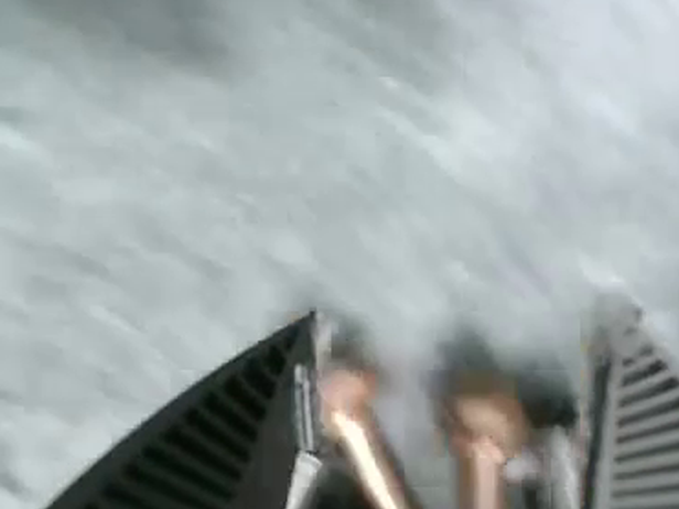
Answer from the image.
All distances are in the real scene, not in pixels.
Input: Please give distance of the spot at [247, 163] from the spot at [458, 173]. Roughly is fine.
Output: I get 4 centimeters.
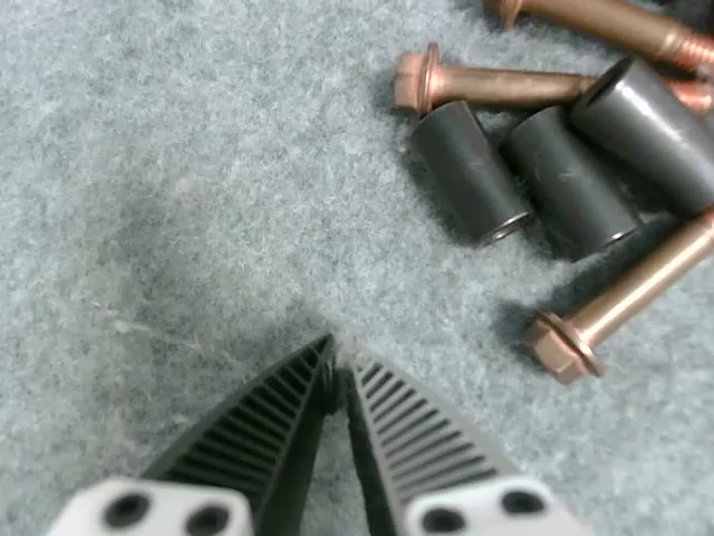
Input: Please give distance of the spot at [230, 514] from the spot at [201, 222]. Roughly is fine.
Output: I get 10 centimeters.
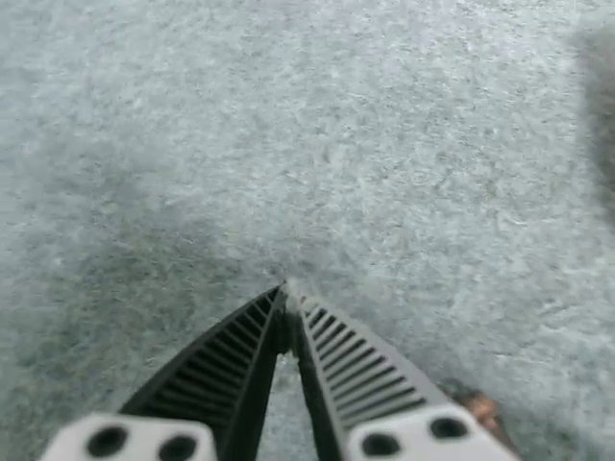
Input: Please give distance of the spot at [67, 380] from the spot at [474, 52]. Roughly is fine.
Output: I get 30 centimeters.
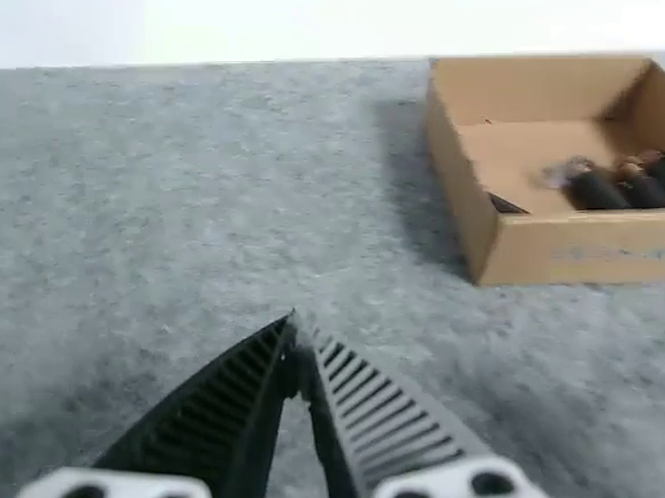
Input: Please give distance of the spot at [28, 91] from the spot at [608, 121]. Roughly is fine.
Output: I get 41 centimeters.
